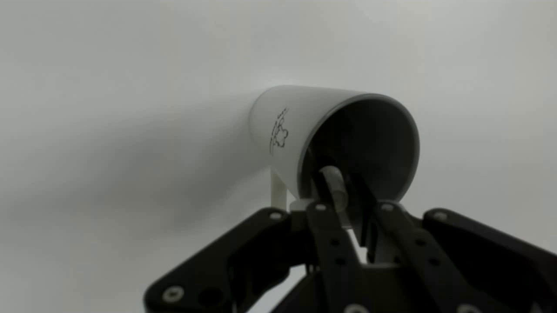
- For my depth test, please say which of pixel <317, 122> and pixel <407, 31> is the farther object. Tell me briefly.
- pixel <407, 31>
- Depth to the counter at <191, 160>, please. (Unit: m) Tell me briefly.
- The counter at <191, 160> sits about 0.279 metres away.
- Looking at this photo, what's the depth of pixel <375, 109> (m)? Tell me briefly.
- I'd say 0.202 metres.
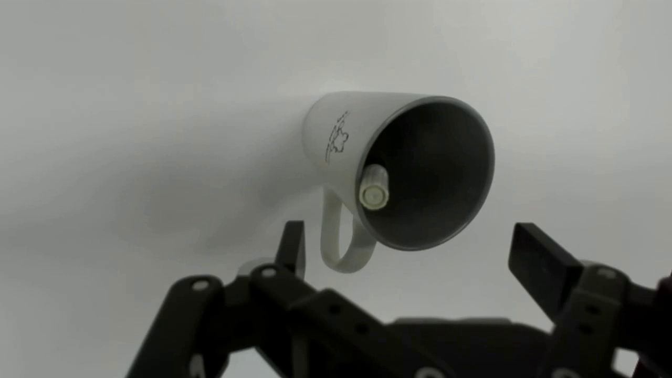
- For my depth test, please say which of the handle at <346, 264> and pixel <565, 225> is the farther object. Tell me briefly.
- pixel <565, 225>
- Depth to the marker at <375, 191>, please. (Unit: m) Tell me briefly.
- The marker at <375, 191> sits about 0.176 metres away.
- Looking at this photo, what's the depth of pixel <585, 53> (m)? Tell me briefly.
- I'd say 0.373 metres.
